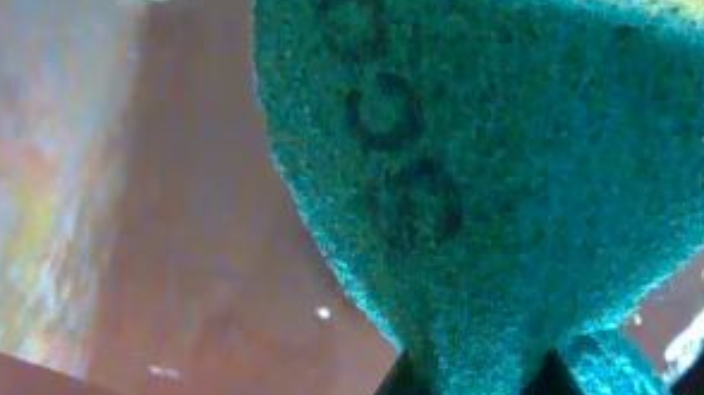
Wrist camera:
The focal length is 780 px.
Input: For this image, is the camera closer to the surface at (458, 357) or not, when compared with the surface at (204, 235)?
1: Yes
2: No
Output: 1
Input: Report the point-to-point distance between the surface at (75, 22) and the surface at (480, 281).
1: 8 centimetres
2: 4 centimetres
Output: 1
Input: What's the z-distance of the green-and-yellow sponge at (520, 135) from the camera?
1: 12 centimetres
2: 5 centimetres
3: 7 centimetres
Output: 3
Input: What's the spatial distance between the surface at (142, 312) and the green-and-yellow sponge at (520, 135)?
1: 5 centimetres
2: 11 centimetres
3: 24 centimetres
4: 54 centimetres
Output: 2
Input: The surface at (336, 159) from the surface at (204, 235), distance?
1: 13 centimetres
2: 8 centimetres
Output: 2
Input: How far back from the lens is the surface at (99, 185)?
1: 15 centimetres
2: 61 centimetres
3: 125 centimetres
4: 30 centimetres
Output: 1
